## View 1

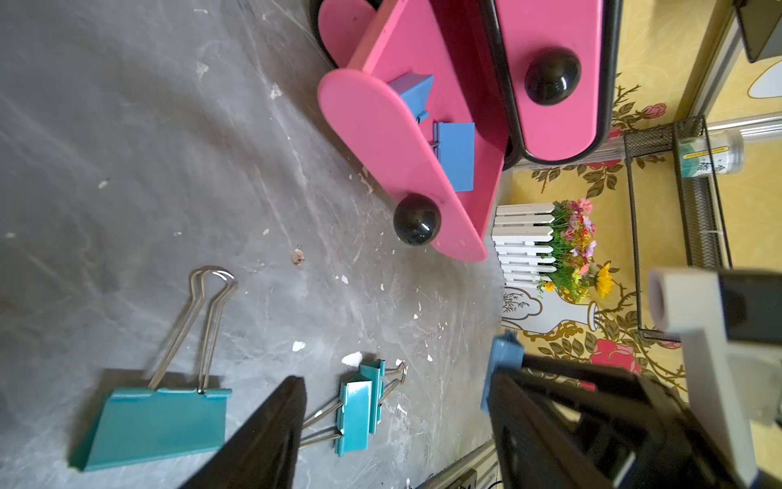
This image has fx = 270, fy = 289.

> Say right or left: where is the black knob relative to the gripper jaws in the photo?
Right.
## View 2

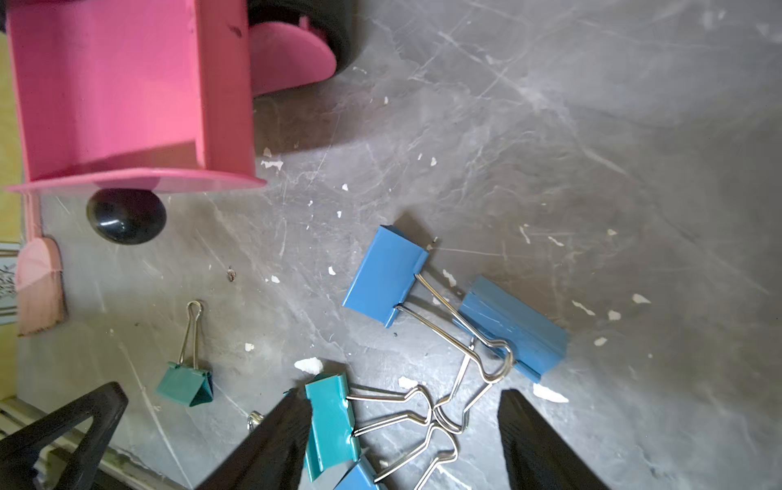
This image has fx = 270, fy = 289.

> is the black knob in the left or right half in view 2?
Left.
